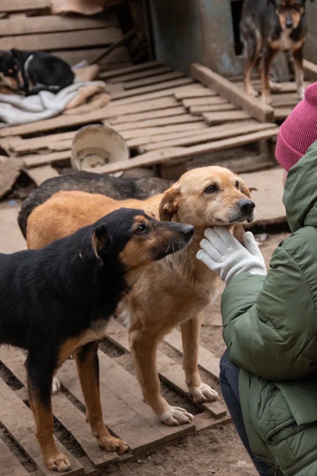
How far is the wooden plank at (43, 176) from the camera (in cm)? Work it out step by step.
Opposite edges: (31, 179), (54, 168)
Actual span ≈ 29.5 cm
Span in the image = √((54 − 31)² + (179 − 168)²) = 25 px
Focal length ≈ 640 px
Distance = focal length × actual span / span in the image = 640 × 29.5 / 25 = 755.2 cm
